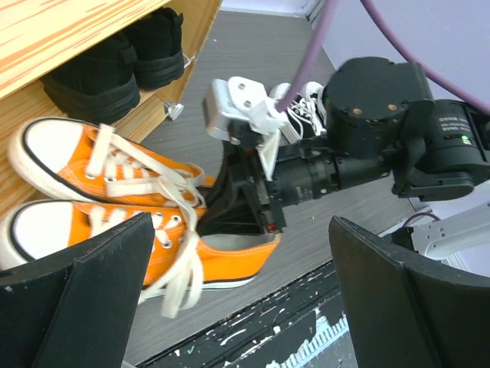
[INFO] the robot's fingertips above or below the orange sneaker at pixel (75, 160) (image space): below
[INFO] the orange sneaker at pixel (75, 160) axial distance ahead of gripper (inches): 4.2
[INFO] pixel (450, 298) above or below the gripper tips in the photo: below
